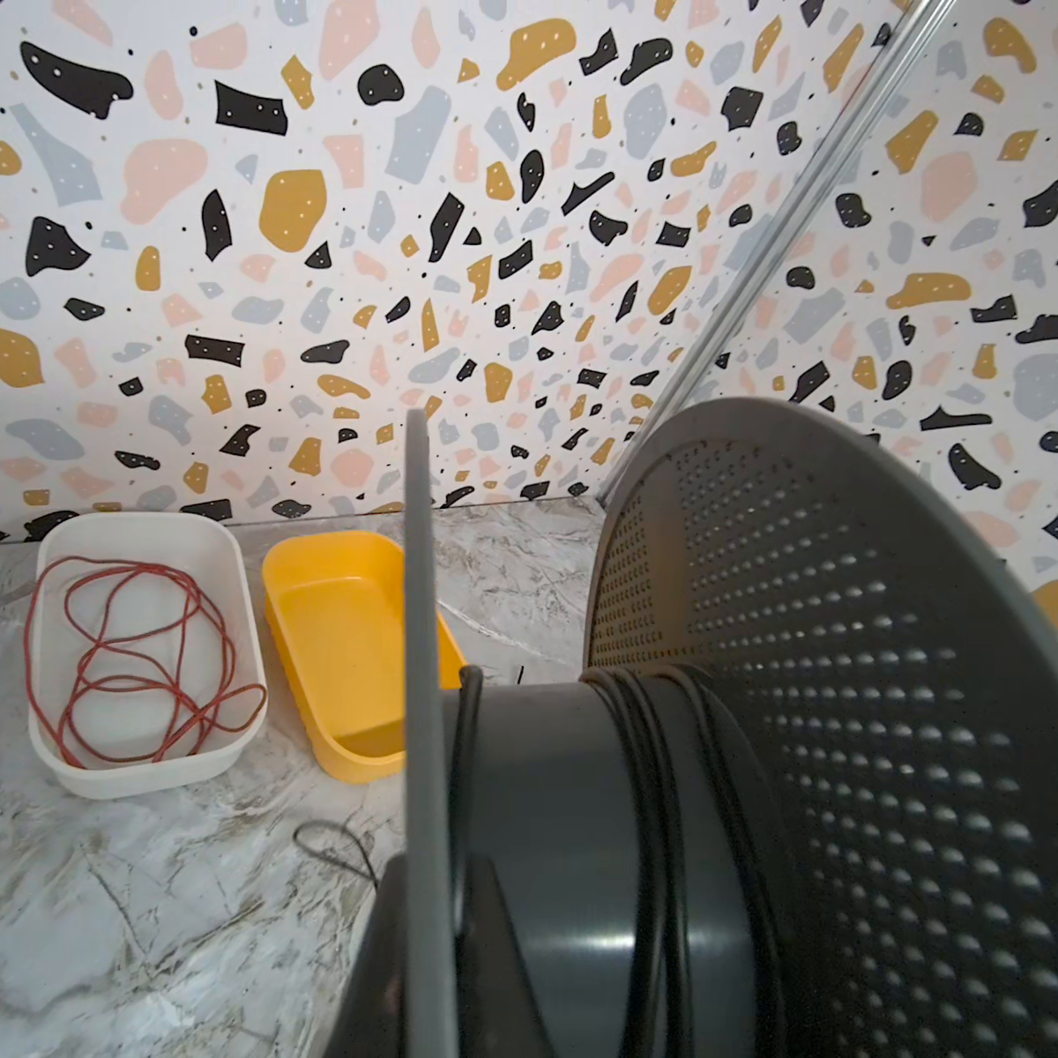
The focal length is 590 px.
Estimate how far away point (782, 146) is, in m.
0.689
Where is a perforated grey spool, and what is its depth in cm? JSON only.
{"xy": [920, 960], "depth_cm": 7.4}
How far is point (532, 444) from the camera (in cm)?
86.8
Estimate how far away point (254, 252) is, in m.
0.504
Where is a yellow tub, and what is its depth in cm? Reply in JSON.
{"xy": [331, 575], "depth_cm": 66.6}
